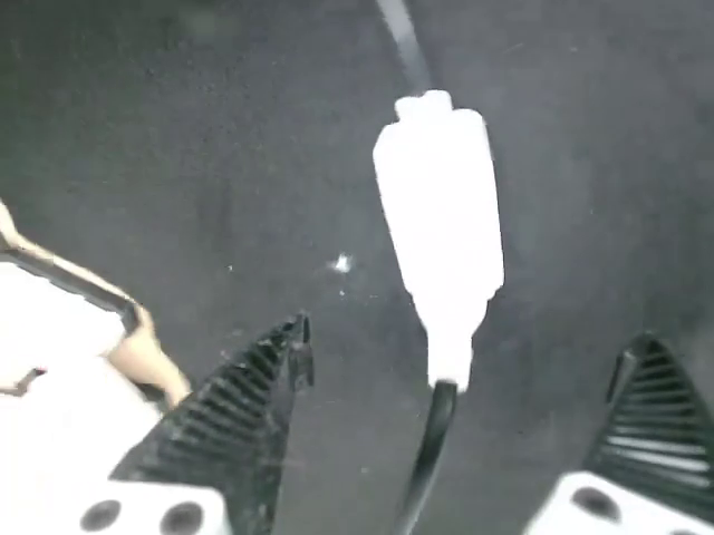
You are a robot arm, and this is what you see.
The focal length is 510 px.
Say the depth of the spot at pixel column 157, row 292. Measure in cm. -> 19.5 centimetres
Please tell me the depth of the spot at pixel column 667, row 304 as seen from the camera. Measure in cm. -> 16.6 centimetres
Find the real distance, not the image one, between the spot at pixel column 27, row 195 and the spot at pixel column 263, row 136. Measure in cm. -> 9.3 centimetres
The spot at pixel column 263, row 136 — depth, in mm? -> 156 millimetres
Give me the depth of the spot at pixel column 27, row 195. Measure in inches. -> 7.1 inches
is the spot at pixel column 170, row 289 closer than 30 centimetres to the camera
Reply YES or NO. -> YES
